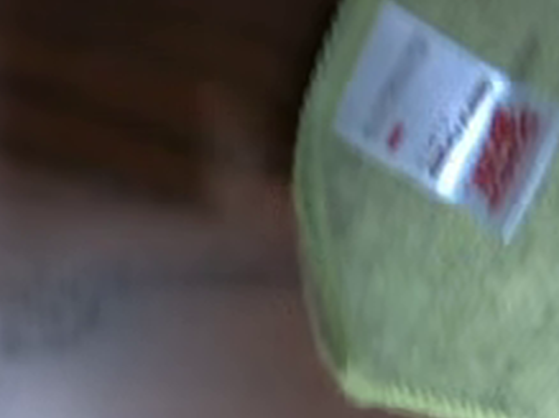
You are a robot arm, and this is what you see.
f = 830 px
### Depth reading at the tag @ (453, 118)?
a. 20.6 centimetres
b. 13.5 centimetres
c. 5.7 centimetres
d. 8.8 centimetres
b.

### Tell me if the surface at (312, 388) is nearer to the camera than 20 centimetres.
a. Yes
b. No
a.

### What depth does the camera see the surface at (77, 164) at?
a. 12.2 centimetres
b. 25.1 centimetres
a.

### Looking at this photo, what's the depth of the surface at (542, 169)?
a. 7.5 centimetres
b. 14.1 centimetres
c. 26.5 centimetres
b.

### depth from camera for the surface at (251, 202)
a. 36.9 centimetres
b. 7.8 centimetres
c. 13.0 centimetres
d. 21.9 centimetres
c.

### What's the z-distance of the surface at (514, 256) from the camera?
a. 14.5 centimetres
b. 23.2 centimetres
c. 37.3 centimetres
a.

